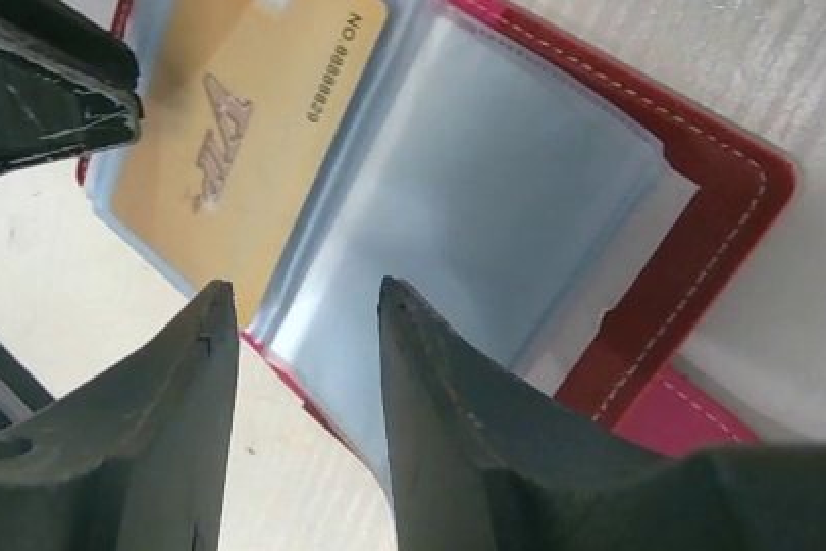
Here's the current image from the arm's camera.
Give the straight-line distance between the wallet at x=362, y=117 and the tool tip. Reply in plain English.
About 4.3 cm from the wallet at x=362, y=117.
